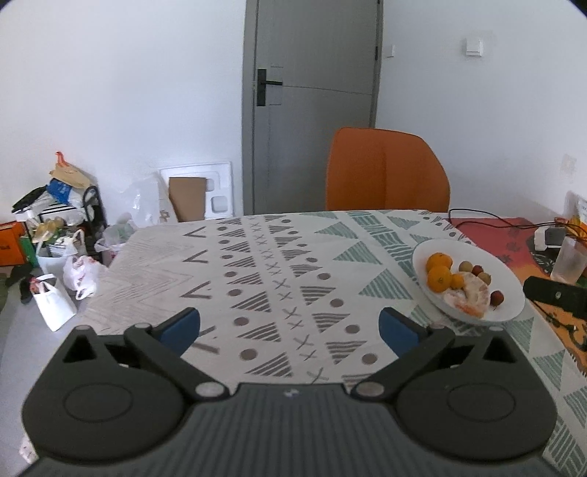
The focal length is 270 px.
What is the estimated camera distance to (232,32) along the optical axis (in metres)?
1.205

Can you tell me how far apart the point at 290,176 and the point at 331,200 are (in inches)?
41.86

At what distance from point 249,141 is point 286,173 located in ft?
1.056

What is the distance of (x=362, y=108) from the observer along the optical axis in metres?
1.612

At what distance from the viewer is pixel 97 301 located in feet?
1.026

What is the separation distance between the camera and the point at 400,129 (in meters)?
1.428

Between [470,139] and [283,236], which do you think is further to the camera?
[470,139]

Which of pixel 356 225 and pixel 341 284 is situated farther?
pixel 356 225

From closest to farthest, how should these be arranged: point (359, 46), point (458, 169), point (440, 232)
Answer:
1. point (440, 232)
2. point (458, 169)
3. point (359, 46)

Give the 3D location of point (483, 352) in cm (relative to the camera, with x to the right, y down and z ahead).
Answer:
(6.0, 3.4, 6.5)

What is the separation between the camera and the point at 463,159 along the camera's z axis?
100.2 cm

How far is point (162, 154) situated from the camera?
1492mm

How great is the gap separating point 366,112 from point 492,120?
98.0cm

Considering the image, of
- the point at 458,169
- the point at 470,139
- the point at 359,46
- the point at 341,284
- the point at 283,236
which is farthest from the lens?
the point at 359,46

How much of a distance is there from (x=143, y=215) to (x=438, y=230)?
4.879 feet

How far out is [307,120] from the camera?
1589 millimetres

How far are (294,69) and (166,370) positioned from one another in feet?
5.671

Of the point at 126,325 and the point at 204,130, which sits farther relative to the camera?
the point at 204,130

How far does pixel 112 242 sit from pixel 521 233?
6.262 feet

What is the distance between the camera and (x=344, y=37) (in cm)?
133.8

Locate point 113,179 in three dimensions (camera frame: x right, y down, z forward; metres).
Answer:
(-1.160, -0.427, 1.469)

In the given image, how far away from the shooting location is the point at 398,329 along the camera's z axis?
110 millimetres

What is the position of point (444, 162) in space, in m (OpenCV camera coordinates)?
(0.740, -0.400, 1.127)
